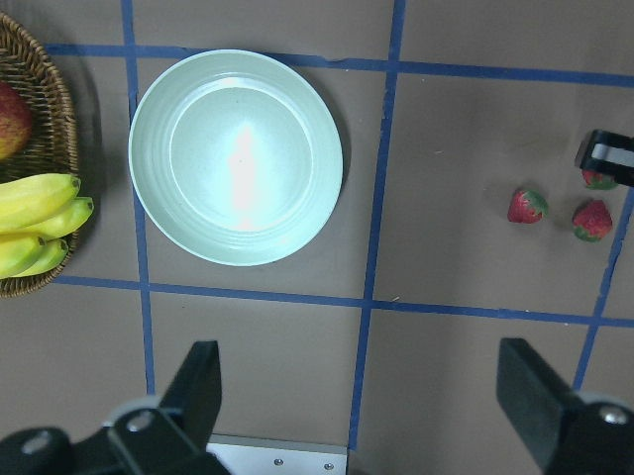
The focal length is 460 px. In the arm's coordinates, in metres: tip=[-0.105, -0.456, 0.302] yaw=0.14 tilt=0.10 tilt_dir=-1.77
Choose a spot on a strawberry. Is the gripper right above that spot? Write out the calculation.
Strawberry: pixel (529, 207)
Going straight down, the gripper lands at: (354, 183)
Error right in the image: about 0.156 m
Error up in the image: about -0.019 m
Image right, in the arm's axes = (cos(yaw), sin(yaw)) = (cos(0.14), sin(0.14)) = (0.990, 0.140)
Image up, in the arm's axes = (-sin(yaw), cos(yaw)) = (-0.140, 0.990)
Move = error right * image right + error up * image up = 0.156 * (0.990, 0.140) + (-0.019) * (-0.140, 0.990) = (0.157, 0.003) m
Target = tip + move = (-0.105, -0.456) + (0.157, 0.003) = (0.052, -0.453) m
Length of the move = sqrt(0.157^2 + 0.003^2) = 0.157 m
Lined up (within 0.02 m)? 0.157 >= 0.02, so no
